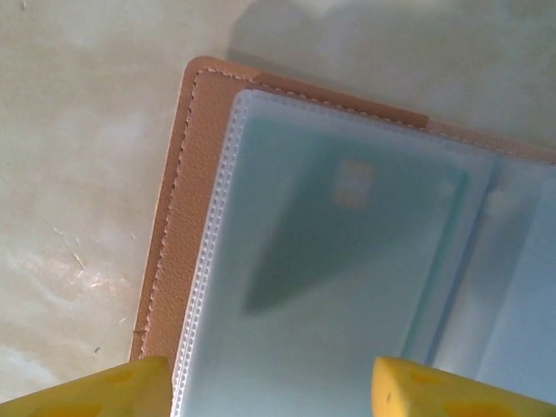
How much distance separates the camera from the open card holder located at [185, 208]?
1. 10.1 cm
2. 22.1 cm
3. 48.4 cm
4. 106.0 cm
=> 1. 10.1 cm
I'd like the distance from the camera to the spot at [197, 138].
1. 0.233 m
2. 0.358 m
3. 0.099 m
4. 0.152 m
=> 3. 0.099 m
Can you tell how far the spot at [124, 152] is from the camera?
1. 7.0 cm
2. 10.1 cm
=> 2. 10.1 cm
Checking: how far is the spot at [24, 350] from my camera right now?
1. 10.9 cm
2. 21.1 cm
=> 1. 10.9 cm
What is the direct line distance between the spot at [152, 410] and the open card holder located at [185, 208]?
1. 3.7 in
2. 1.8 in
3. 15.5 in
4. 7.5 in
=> 2. 1.8 in
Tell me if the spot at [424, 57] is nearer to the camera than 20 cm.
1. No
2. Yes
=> 2. Yes
